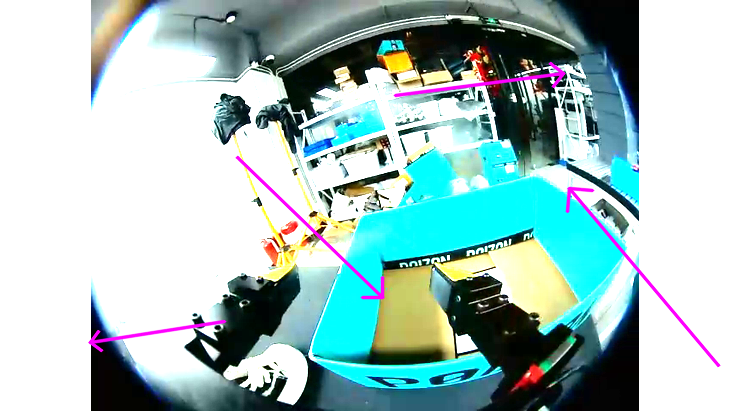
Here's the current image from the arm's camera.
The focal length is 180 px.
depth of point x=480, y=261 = 1.0 feet.
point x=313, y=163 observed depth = 7.5 feet.
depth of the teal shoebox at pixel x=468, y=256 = 1.1 feet.
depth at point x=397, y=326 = 0.9 feet.
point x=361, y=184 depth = 8.3 feet.
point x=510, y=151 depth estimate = 4.4 feet.
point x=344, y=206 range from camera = 8.1 feet.
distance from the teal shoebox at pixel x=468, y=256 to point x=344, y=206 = 7.2 feet.
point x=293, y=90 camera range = 7.5 feet.
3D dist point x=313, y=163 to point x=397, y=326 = 7.5 feet.
